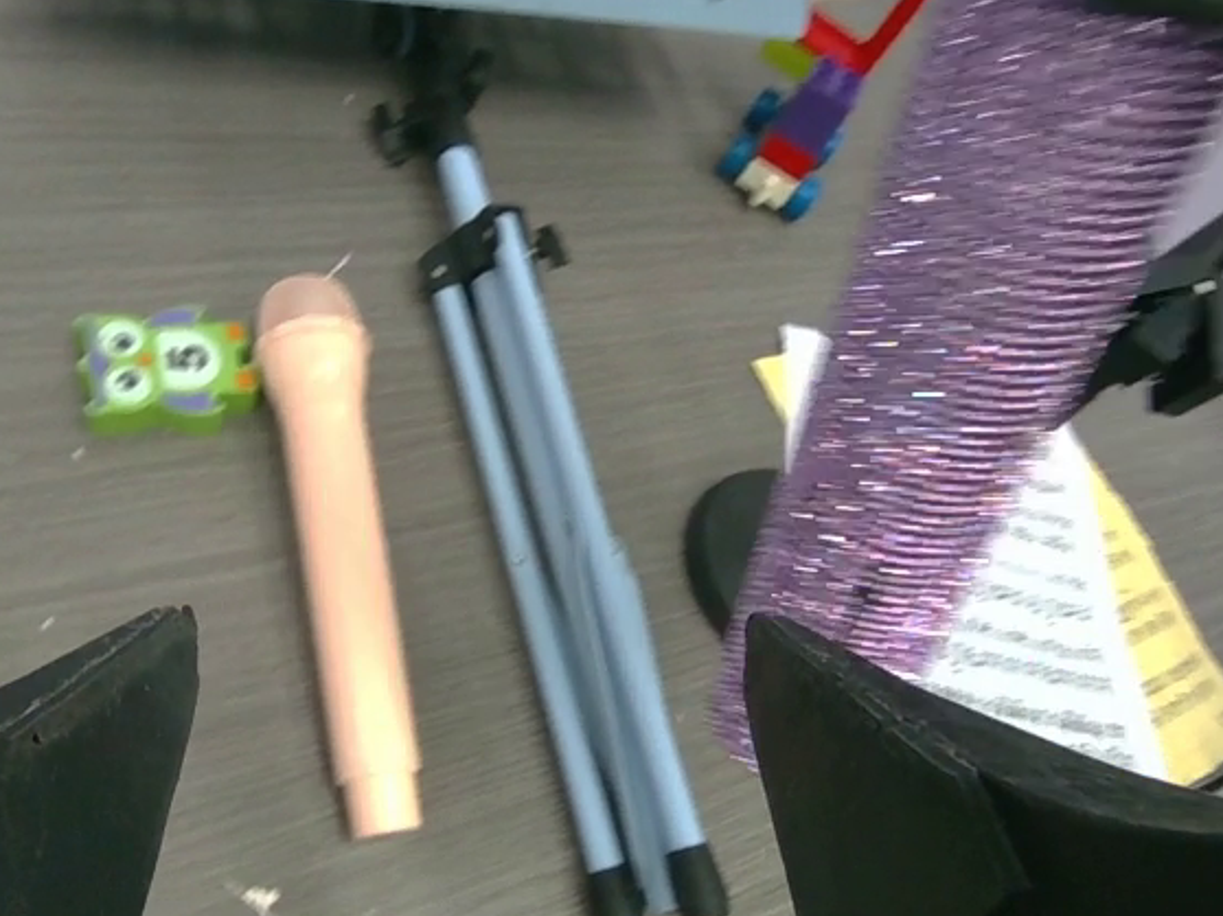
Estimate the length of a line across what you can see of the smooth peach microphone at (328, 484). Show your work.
Physical size: about 22.9 cm
Opposite edges: (304, 274), (370, 835)
Size in pixels = sqrt((370 - 304)^2 + (835 - 274)^2) = 565 px
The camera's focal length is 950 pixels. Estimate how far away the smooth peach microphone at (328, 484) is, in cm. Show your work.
Depth = focal length * physical size / size in pixels = 950 * 22.9 / 565 = 38.5 cm
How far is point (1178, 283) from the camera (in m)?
0.282
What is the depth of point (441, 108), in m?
0.498
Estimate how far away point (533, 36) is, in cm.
60.6
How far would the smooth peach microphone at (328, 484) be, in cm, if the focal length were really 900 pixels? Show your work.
Depth = focal length * physical size / size in pixels = 900 * 22.9 / 565 = 36.5 cm
